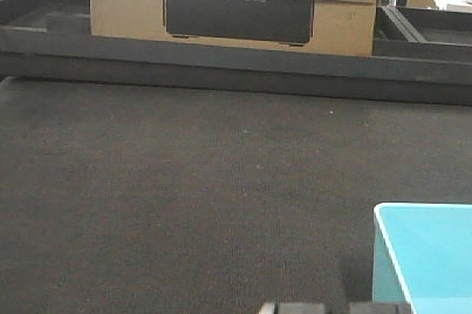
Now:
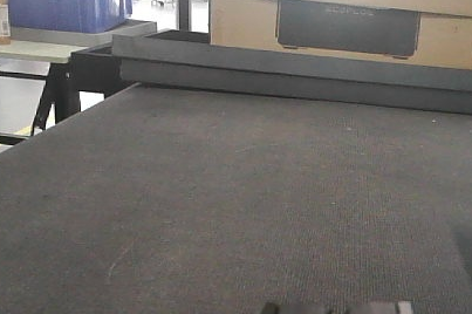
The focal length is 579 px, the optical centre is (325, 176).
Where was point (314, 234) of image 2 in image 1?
[205, 288]
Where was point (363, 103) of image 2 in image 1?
[261, 92]
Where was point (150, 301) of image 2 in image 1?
out of view
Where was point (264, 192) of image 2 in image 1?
[155, 233]
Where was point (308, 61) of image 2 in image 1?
[201, 52]
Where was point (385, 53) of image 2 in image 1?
[281, 40]
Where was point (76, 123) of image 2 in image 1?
out of view
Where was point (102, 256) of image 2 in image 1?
out of view
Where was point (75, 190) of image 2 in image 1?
out of view
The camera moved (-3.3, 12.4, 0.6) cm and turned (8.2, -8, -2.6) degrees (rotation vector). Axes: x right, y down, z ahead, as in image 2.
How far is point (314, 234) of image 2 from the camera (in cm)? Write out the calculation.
In image 1: (205, 288)
Lens distortion: small
With the camera's turn undone = (205, 288) rotated by (-8.2, 8, 2.6) degrees = (278, 370)
Parallax in y = 370 - 234 = 136 px
Pixels from centre = 370 - 176 = 194 px
Depth = (focal length × move down - pixels from centre × move ahead) / parallax = (579 × 12.4 - 194 × 0.6) / 136 = (7179.6 - 116.4) / 136 = 7063.2 / 136 = 51.9 cm
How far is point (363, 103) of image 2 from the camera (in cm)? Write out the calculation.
In image 1: (261, 92)
Lens distortion: small
With the camera's turn undone = (261, 92) rotated by (-8.2, 8, 2.6) degrees = (344, 175)
Parallax in y = 175 - 103 = 72 px
Pixels from centre = 175 - 176 = -1 px
Depth = (focal length × move down - pixels from centre × move ahead) / parallax = (579 × 12.4 - (-1) × 0.6) / 72 = (7179.6 - (-0.6)) / 72 = 7180.2 / 72 = 99.7 cm
